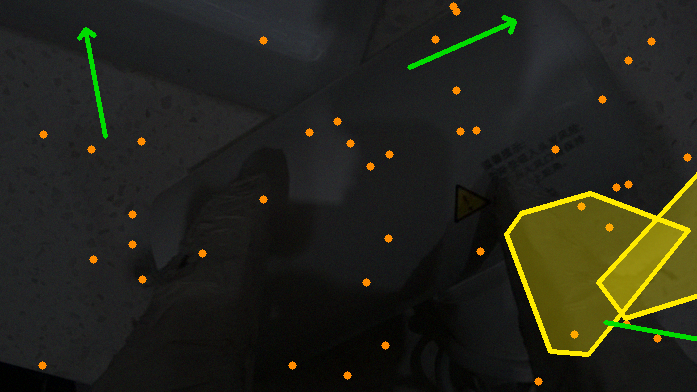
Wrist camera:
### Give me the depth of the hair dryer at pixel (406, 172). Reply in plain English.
The distance from the camera to the hair dryer at pixel (406, 172) is 5.5 inches.

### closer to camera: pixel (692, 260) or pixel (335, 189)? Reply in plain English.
Of the two, pixel (692, 260) and pixel (335, 189), the one nearest the camera is pixel (335, 189).

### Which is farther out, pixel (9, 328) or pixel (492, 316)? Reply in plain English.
Of pixel (9, 328) and pixel (492, 316), the one sitting further away is pixel (9, 328).

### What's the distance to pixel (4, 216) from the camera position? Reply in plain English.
The distance between the camera and pixel (4, 216) comes out to 7.7 inches.

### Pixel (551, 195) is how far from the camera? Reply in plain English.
Measured from the camera, pixel (551, 195) is 5.5 inches away.

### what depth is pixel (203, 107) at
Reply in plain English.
From the viewpoint of this photo, pixel (203, 107) is 7.5 inches away.

